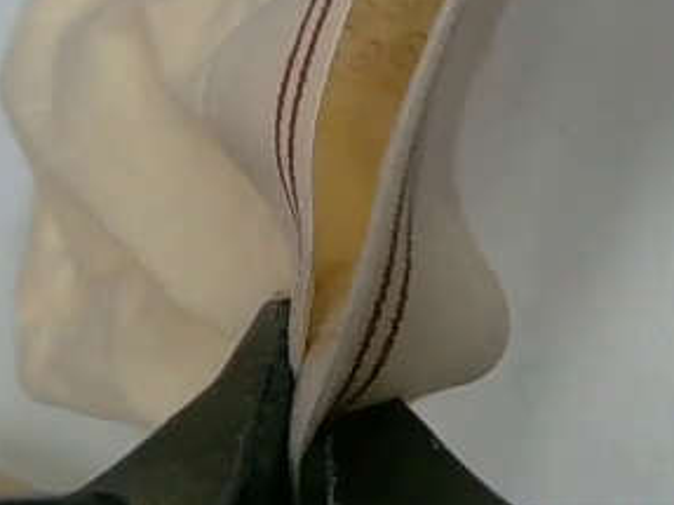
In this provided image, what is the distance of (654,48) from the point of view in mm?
351

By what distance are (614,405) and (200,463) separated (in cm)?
28.2

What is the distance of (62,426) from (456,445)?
6.08 inches

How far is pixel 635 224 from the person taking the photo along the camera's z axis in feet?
1.133

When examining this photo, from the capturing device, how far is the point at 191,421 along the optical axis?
9.7 cm

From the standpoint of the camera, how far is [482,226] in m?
0.354

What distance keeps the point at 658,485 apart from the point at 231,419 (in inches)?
10.98

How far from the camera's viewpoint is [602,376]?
342 mm

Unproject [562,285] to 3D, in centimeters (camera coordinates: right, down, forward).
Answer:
(8.6, 1.2, 34.7)

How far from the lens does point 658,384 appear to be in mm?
339

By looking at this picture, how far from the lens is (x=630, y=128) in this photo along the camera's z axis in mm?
349

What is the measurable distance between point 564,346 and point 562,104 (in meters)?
0.093

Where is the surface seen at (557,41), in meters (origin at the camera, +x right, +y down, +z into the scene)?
(0.088, -0.084, 0.356)

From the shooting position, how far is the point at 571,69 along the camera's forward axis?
354 millimetres

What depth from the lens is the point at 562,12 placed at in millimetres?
357

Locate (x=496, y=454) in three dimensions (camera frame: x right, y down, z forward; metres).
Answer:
(0.059, 0.074, 0.345)

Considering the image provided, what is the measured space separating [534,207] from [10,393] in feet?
0.722

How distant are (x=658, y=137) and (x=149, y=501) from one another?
0.311m
